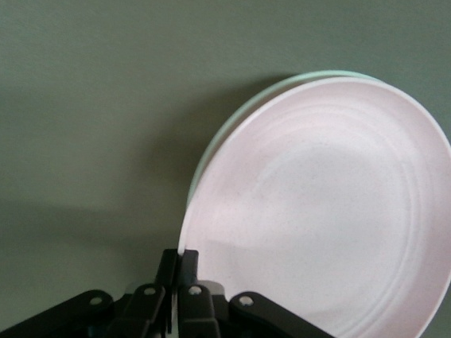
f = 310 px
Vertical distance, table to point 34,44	0.00 m
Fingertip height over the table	0.07 m
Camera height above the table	0.21 m
